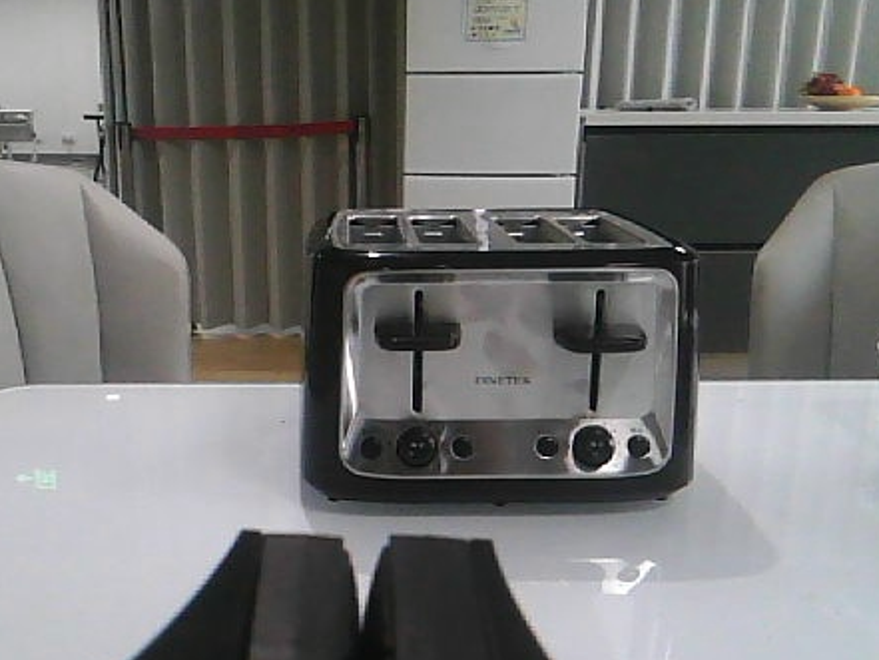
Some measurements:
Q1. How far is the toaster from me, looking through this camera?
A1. That's 24.8in.

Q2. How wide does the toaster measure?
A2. Around 9.9in across.

